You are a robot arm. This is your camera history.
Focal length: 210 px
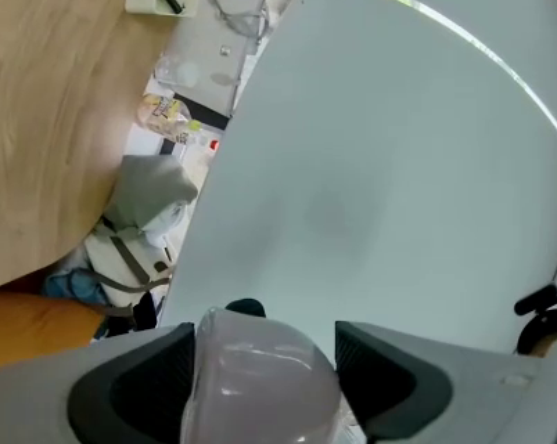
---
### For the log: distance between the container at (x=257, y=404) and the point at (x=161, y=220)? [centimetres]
56.8

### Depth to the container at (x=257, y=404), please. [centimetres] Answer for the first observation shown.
7.4

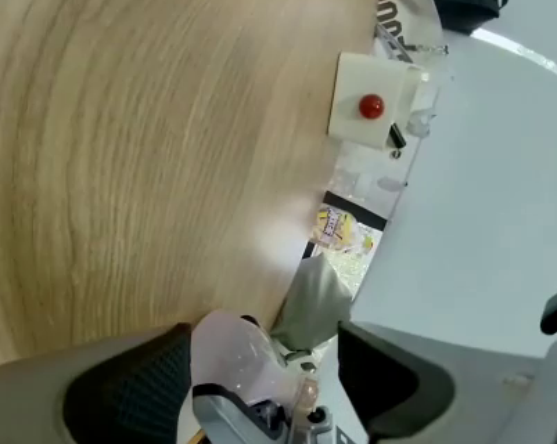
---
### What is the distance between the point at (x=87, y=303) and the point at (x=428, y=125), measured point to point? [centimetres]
62.6

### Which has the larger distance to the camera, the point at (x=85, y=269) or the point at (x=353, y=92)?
point at (x=353, y=92)

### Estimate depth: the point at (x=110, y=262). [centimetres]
6.9

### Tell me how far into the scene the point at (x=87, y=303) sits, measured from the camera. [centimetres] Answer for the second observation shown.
6.2

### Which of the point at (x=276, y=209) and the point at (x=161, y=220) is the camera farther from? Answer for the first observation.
point at (x=276, y=209)

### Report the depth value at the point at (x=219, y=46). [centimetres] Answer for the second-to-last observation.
47.5

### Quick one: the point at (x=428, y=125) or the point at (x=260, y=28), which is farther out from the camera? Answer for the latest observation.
point at (x=428, y=125)

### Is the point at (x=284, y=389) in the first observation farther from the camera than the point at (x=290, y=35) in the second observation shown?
no

